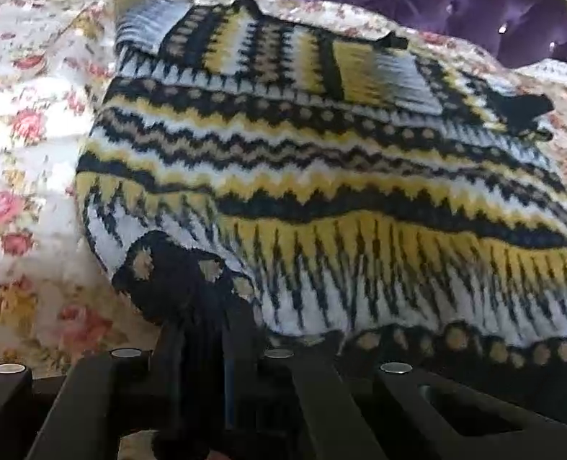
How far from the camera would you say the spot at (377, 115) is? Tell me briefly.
Roughly 16.1 in.
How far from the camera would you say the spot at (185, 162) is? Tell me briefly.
Roughly 12.1 in.
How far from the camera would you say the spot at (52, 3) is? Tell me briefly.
Roughly 17.8 in.
